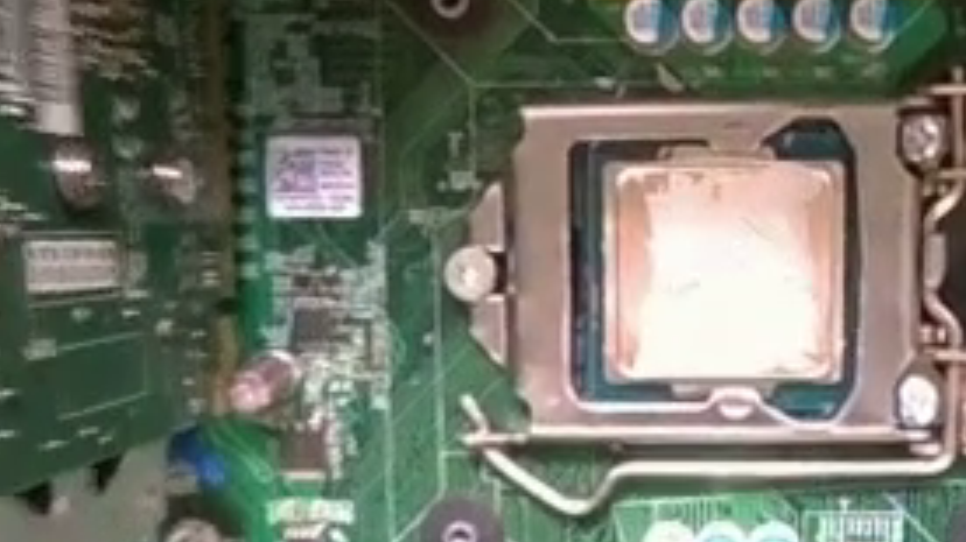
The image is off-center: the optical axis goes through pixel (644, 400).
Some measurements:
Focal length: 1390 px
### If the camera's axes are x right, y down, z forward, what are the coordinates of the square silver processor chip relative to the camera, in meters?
0.011, -0.021, 0.187

